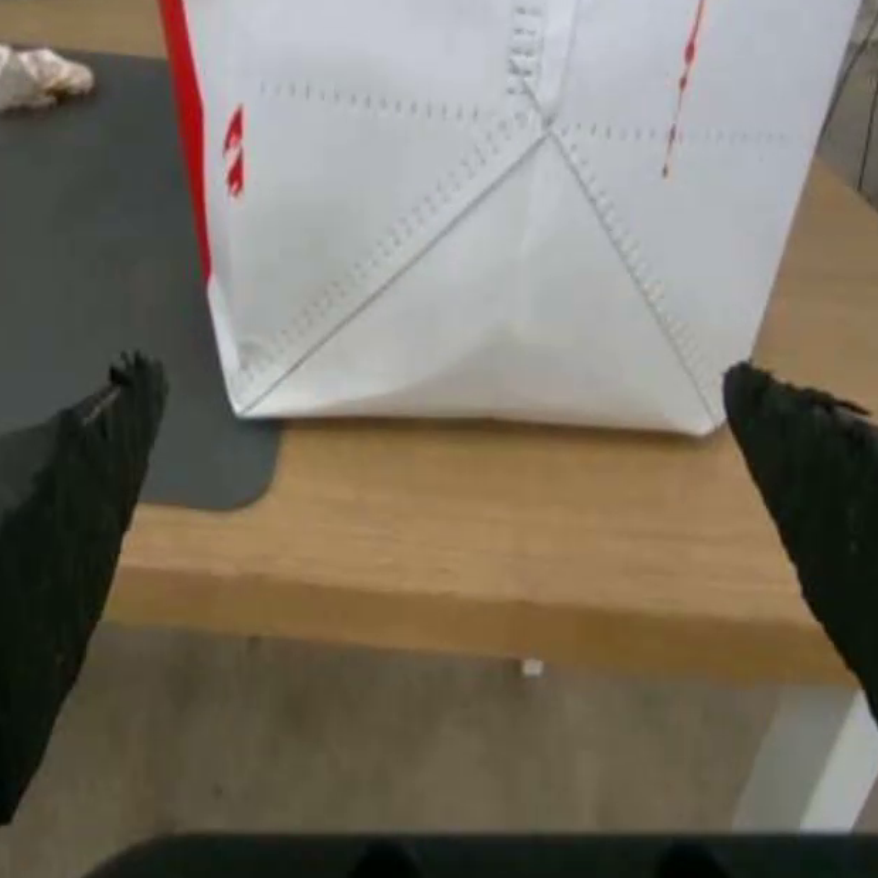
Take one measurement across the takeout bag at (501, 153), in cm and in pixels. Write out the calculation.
Real size ≈ 22.6 cm
Edges: (184, 153), (812, 153)
Size in the image = 812 − 184 = 628 px
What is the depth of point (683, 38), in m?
0.21
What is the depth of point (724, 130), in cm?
22.9
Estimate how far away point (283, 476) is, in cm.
26.3
